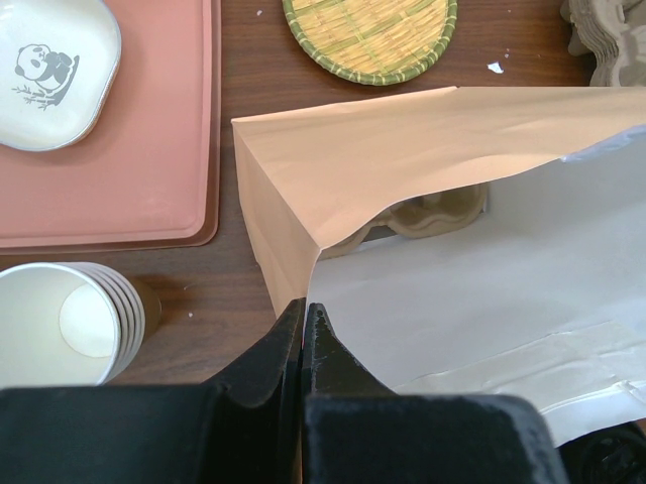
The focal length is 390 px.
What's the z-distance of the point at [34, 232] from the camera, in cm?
34.3
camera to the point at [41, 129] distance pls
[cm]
34.2
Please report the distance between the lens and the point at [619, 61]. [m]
0.373
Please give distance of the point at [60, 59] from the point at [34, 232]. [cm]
15.6
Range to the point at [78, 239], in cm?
33.8
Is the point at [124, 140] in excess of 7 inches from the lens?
Yes
